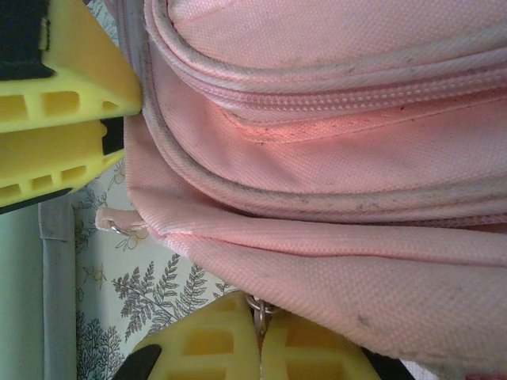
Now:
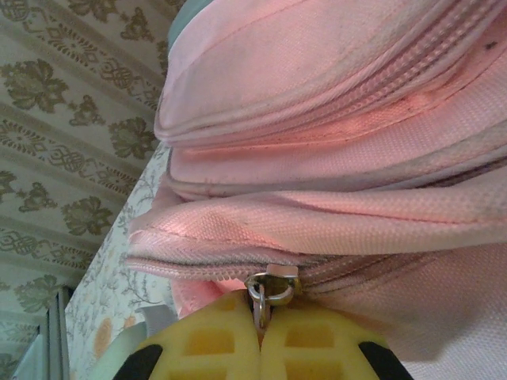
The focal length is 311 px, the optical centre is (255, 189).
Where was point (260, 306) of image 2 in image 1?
on the gripper
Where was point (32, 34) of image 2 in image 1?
out of view
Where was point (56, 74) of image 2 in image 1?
out of view
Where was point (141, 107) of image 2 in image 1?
out of view
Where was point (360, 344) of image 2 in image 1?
on the gripper
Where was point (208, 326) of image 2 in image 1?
on the gripper
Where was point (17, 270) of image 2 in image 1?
out of view
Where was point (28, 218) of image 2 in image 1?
out of view
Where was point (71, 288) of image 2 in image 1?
out of view
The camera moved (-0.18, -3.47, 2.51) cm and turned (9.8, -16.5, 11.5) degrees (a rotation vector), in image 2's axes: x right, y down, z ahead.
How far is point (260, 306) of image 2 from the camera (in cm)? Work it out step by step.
In image 1: it moves with the camera, so can't triangulate
Estimated depth ≈ 7.1 cm
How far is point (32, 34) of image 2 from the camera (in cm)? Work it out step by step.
In image 1: out of view, so can't triangulate
Estimated depth ≈ 37.4 cm
